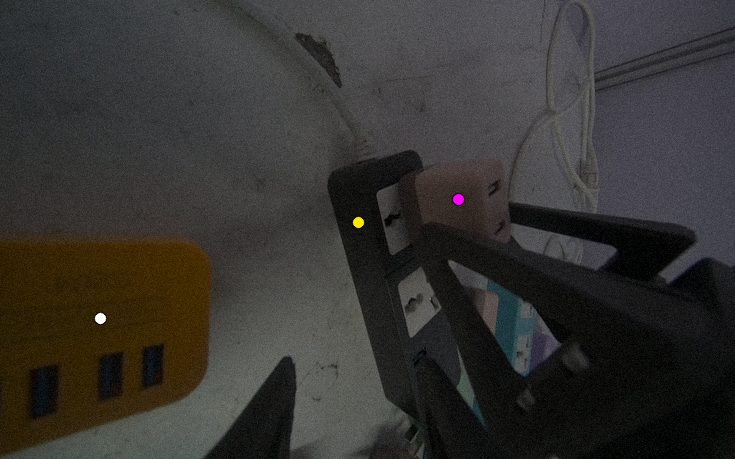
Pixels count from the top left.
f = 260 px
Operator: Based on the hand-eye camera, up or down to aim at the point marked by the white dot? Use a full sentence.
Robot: To face the point marked by the white dot head-on, the arm should shift in its camera frame up.
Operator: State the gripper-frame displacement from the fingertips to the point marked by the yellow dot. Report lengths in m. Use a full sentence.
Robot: In gripper coordinates, the offset from the fingertips to the point marked by the yellow dot is 0.000 m left, 0.027 m up and 0.062 m forward.
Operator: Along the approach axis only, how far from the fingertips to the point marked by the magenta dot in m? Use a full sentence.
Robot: Along where the gripper points, the separation between its tips and the point marked by the magenta dot is 0.045 m.
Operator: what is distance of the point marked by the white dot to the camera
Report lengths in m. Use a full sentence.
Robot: As far as I can tell, the point marked by the white dot is 0.071 m from the camera.
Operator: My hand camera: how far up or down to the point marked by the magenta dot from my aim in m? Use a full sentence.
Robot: On the wrist cam picture, the point marked by the magenta dot is away from where the fingers aim, vertically, by 0.046 m up.
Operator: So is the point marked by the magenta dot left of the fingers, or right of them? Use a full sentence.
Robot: To reach the point marked by the magenta dot, the hand has to go right.
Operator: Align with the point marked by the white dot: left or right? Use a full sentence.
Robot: Compared with the jaws, the point marked by the white dot is off to the left.
